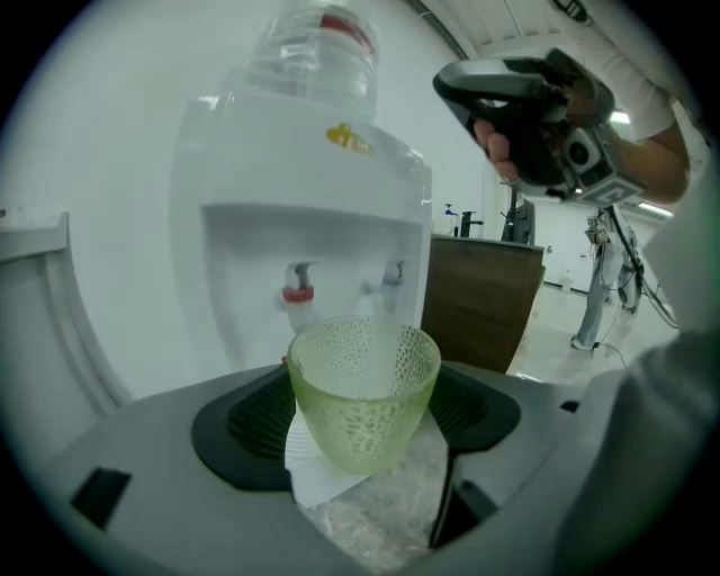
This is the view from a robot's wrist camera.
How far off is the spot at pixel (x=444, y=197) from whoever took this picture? ~78.0 cm
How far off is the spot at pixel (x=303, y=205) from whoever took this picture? ~13.0 cm
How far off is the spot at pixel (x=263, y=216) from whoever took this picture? ~12.1 cm
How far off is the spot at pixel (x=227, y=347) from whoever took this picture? ~13.4 cm
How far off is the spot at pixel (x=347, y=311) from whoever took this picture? ~22.4 cm
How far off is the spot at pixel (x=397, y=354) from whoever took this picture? ~10.6 cm
